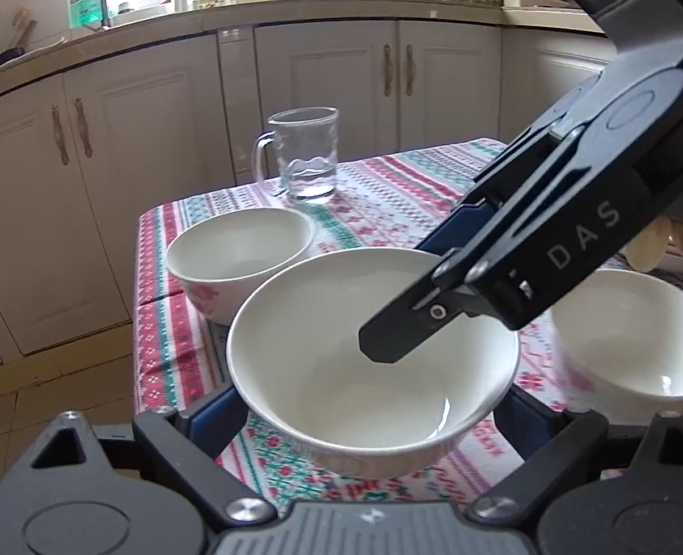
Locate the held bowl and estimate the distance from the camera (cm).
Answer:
(342, 357), 18.6 cm

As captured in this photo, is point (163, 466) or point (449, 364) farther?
point (449, 364)

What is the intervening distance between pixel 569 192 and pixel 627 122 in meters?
0.026

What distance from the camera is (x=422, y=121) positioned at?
45.00 inches

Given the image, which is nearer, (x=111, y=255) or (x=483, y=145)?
(x=483, y=145)

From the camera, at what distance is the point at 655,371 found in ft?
0.679

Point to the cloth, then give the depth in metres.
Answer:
[405, 176], 0.530 metres

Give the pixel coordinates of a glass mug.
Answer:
[308,153]

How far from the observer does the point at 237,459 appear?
0.671 ft

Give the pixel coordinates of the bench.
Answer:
(376, 186)

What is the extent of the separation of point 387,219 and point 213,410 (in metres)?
0.336

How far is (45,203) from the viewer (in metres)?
0.824

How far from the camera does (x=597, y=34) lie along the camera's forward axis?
776 mm

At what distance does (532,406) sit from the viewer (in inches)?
4.29

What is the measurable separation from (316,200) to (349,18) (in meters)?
0.707

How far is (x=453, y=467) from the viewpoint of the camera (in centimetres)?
18.8

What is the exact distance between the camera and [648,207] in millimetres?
72

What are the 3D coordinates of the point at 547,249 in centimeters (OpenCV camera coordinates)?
(4.5, -0.6, 8.5)

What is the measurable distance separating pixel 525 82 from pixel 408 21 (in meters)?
0.401

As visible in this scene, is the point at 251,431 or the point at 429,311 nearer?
the point at 429,311

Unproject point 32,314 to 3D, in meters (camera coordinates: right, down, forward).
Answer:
(-0.843, 0.094, 0.921)
